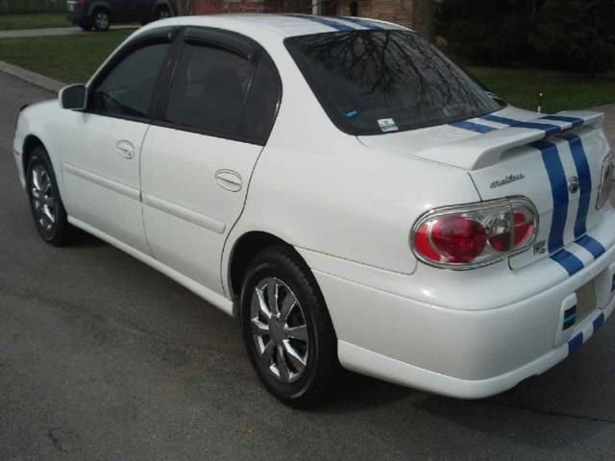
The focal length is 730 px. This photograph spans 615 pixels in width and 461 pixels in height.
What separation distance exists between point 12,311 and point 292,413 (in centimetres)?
202

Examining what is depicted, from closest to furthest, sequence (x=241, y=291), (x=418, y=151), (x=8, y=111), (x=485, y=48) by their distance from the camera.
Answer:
(x=418, y=151), (x=241, y=291), (x=8, y=111), (x=485, y=48)

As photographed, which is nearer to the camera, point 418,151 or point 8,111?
point 418,151

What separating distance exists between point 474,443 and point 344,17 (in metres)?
2.47

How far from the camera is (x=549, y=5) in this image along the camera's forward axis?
12.6 metres

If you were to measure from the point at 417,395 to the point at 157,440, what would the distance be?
48.1 inches

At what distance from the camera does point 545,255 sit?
9.57 feet

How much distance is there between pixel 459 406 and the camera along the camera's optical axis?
133 inches

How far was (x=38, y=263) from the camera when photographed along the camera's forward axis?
5148 millimetres

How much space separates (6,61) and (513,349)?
16014mm

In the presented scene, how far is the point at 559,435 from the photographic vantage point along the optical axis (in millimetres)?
3119

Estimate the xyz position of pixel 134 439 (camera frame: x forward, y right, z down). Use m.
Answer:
(3.12, -0.74, 0.89)

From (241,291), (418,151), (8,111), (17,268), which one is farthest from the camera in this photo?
(8,111)

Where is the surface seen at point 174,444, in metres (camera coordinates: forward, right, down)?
(3.10, -0.56, 0.90)

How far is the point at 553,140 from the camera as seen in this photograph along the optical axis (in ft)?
10.2

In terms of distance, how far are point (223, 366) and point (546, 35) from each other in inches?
424

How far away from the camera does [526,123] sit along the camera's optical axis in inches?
128

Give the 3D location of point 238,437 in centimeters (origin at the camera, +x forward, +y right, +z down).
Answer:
(315, -29, 89)

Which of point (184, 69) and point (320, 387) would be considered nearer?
point (320, 387)

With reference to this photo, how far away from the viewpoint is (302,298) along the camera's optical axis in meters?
3.11

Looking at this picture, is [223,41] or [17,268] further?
[17,268]

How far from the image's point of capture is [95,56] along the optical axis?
1670cm

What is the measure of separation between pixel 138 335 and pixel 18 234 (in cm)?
220
